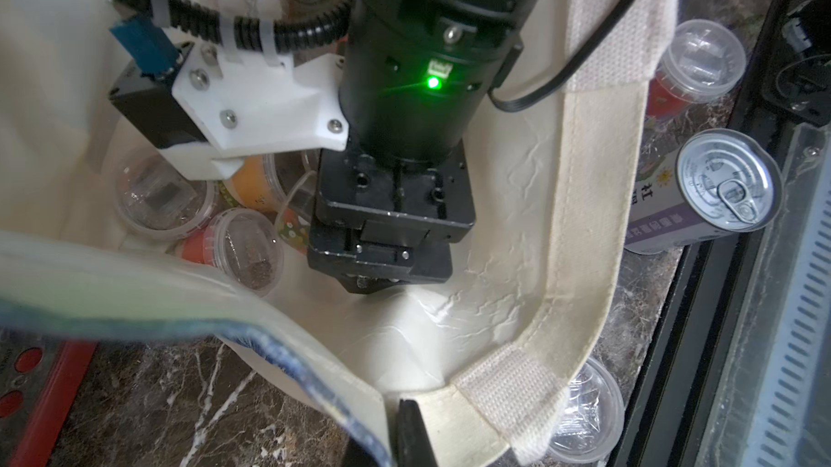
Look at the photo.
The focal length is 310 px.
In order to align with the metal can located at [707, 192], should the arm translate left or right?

Right.

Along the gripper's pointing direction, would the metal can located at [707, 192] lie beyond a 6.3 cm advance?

Yep.

